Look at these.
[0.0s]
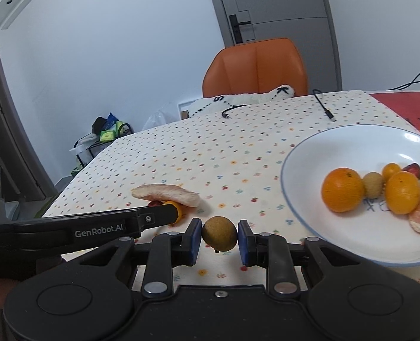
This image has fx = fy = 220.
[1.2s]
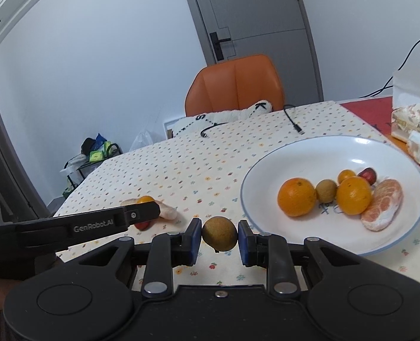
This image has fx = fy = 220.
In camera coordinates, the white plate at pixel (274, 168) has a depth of 28.0 centimeters.
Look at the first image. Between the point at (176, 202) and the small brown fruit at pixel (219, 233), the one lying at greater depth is the point at (176, 202).
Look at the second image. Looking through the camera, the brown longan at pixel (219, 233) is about 12.7 centimeters away.
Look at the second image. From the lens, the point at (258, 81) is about 87.8 centimeters away.
